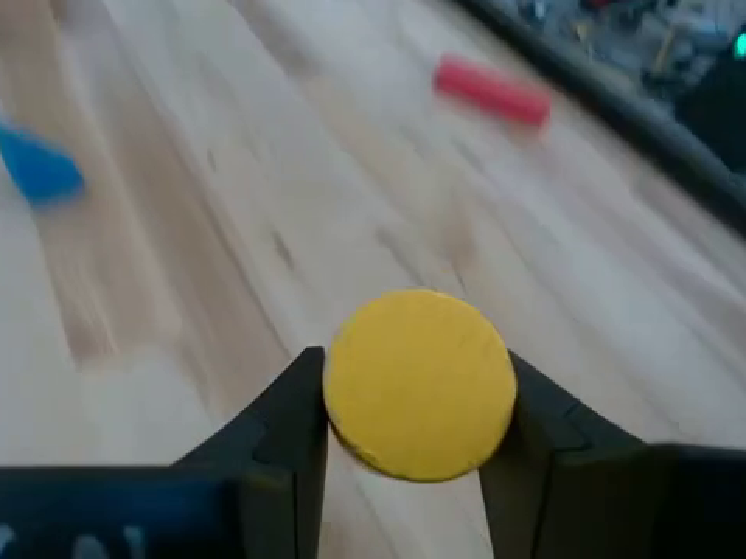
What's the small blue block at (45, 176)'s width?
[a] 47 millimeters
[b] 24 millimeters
b
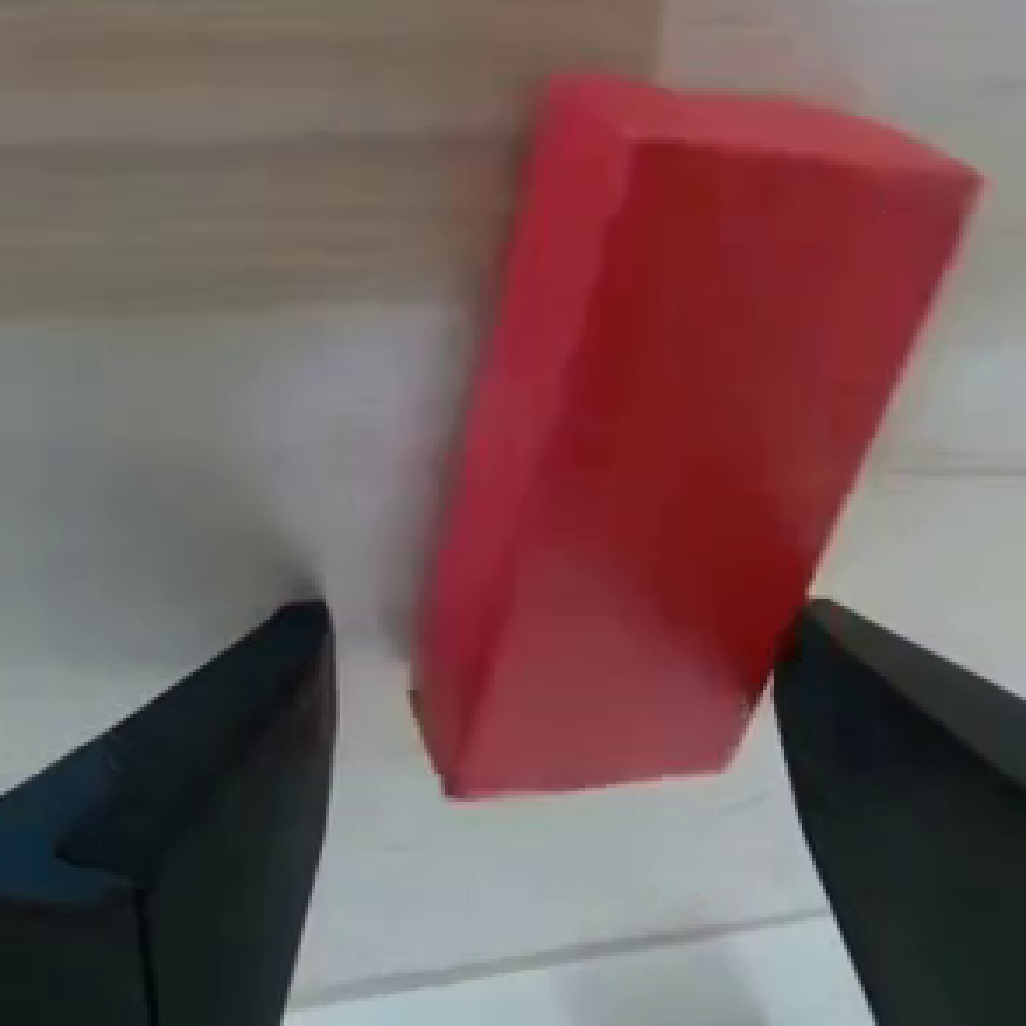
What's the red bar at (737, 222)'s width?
31 millimeters
